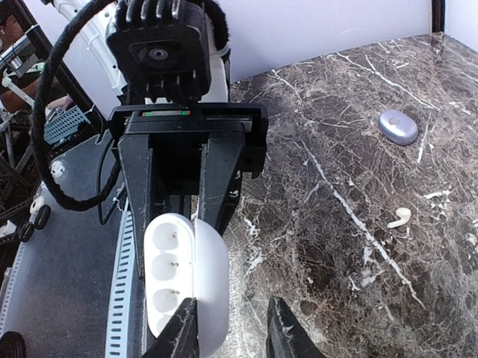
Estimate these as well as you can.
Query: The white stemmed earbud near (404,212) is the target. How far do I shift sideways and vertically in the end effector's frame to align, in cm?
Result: 19.1 cm to the right / 5.0 cm down
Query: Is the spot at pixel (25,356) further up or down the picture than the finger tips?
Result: down
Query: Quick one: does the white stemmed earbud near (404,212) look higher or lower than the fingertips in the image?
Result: higher
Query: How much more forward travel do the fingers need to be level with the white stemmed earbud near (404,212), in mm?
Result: 139 mm
